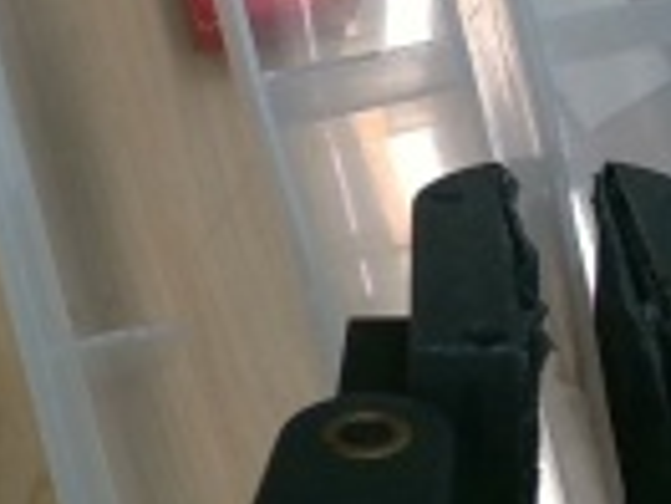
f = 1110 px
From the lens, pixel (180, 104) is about 28.0 cm away.
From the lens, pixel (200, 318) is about 27.4 cm away.
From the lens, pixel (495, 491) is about 7.9 cm away.
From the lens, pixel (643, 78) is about 18.3 cm away.
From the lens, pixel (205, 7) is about 28.0 cm away.
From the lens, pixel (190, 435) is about 26.9 cm away.
